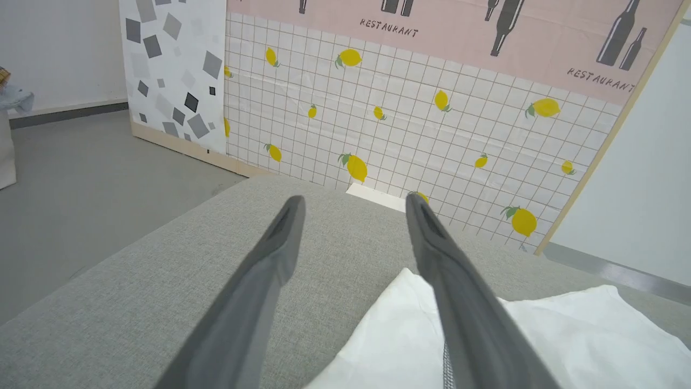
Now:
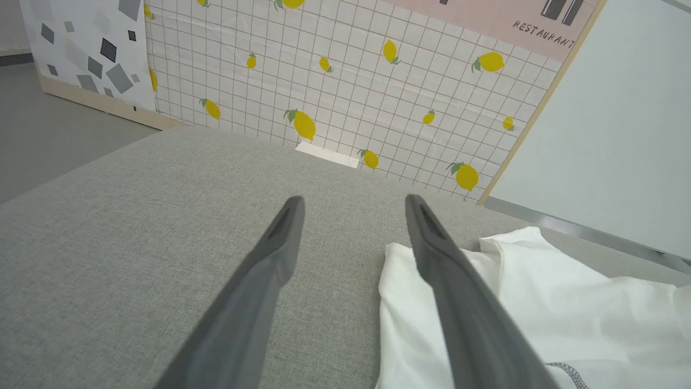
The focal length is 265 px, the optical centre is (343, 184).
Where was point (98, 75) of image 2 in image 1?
[180, 123]
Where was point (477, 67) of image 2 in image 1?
[531, 113]
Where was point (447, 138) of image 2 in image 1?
[501, 182]
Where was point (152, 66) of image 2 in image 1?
[226, 116]
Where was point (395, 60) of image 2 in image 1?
[446, 108]
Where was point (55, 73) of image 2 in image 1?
[144, 120]
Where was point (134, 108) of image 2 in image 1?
[207, 151]
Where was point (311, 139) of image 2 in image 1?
[362, 180]
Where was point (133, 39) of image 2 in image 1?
[212, 93]
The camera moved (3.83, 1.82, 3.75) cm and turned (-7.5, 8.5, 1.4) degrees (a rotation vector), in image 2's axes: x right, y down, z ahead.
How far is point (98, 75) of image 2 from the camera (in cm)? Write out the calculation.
Match in image 1: (180, 123)
Lens distortion: too large to triangulate
Depth by eye ~ 96.1 cm
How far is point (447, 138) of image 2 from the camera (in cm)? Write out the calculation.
Match in image 1: (501, 182)
Lens distortion: small
Without the rotation = (501, 182) rotated by (7.5, -8.5, -1.4) degrees = (452, 145)
Shift in y = 145 - 138 = 7 px, too small to triangulate
Depth by eye ~ 86.0 cm
